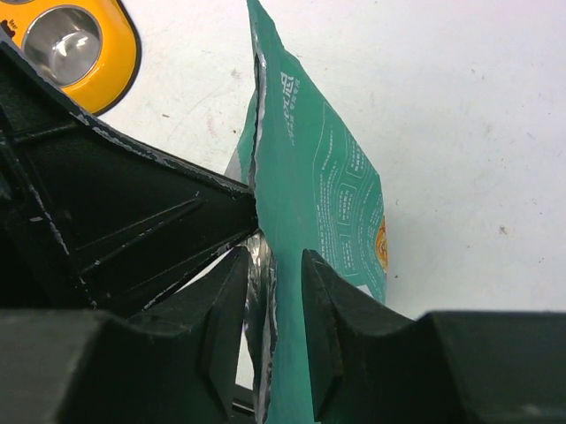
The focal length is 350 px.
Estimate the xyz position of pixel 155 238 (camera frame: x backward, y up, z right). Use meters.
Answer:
(-0.123, -0.010, -0.045)

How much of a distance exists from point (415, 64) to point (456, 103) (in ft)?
0.28

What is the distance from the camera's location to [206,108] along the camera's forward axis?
548 mm

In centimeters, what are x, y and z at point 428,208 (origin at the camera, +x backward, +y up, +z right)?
(-48.7, 0.4, 20.7)

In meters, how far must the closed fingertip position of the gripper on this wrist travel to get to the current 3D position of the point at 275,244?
0.005

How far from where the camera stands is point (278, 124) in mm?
158

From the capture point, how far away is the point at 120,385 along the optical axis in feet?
0.12

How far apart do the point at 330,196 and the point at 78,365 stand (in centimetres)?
18.4

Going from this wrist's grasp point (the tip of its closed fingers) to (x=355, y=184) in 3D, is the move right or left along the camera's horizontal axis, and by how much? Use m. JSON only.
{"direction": "right", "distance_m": 0.053}

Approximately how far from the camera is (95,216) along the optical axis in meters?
0.11

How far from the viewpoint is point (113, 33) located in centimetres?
54.4

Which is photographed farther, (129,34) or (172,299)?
(129,34)

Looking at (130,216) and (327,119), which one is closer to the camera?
(130,216)

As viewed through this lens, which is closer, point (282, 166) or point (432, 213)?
point (282, 166)

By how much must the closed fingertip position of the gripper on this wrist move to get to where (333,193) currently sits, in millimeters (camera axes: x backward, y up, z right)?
(-62, 29, 35)

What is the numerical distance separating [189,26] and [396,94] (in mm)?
354

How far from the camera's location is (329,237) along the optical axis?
205mm

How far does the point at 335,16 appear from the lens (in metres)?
0.54

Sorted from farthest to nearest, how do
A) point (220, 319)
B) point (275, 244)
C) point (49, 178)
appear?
point (275, 244)
point (49, 178)
point (220, 319)

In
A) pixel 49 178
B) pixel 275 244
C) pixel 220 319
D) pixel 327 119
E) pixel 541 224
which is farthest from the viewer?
pixel 541 224

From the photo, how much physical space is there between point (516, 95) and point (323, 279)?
0.54 meters

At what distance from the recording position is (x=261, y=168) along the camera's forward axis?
147mm

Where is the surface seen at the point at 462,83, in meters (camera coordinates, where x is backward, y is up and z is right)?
(-0.506, 0.187, 0.265)

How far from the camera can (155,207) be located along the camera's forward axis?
122 millimetres

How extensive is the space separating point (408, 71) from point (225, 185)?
0.48m

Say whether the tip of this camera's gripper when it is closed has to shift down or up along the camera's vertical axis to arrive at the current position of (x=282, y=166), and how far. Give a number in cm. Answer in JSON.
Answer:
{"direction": "up", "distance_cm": 3.9}

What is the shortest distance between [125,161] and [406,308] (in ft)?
1.47
